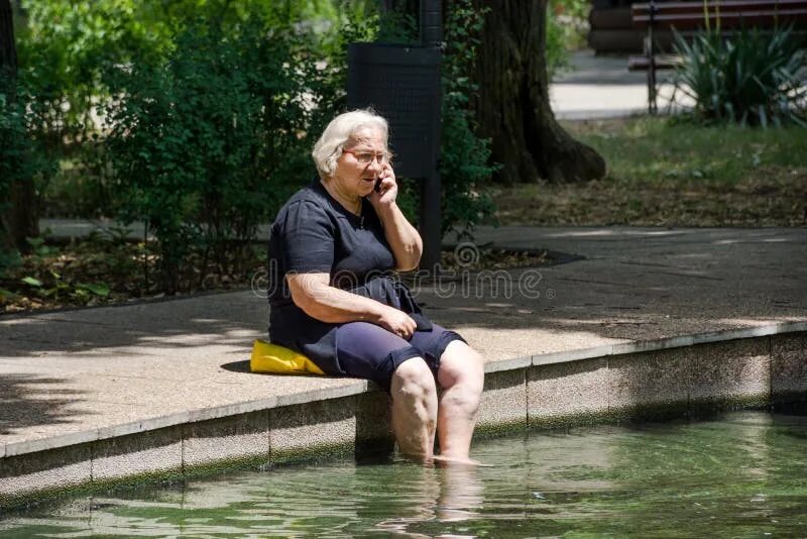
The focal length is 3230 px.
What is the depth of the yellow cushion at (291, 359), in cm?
1252.3
